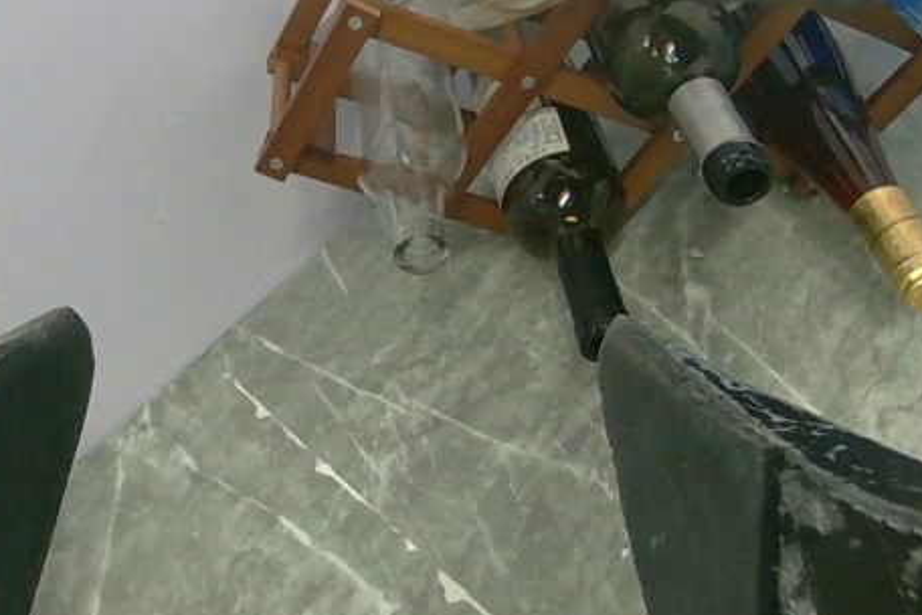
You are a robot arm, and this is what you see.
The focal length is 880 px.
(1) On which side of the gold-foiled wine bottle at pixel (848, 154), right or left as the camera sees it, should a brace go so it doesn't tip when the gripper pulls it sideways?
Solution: Left
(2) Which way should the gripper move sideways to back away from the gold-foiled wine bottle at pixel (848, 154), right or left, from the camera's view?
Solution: Left
